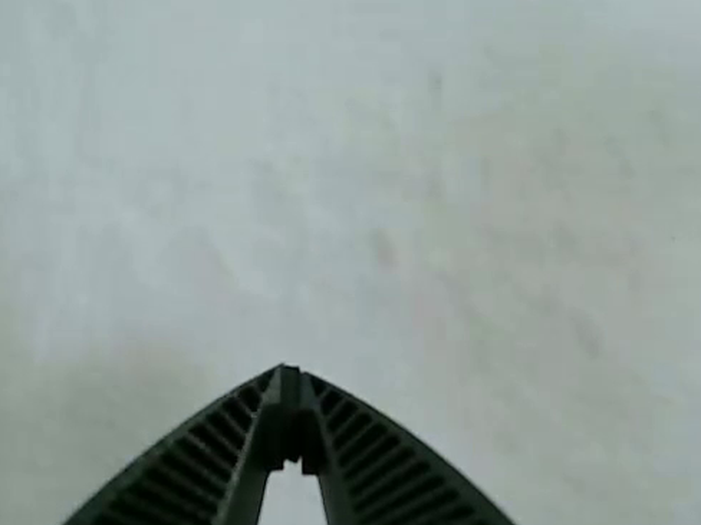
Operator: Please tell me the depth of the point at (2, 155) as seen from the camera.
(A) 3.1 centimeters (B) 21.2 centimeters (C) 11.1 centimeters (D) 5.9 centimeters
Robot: (B) 21.2 centimeters
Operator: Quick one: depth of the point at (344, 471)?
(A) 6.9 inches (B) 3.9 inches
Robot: (B) 3.9 inches
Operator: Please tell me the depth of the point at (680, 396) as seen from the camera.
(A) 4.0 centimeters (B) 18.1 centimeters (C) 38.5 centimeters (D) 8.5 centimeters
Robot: (B) 18.1 centimeters
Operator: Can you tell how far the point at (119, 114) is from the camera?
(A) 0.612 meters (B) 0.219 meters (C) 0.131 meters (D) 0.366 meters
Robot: (B) 0.219 meters
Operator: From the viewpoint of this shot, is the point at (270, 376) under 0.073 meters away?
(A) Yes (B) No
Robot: (B) No
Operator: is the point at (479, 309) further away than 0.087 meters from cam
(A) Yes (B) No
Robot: (A) Yes
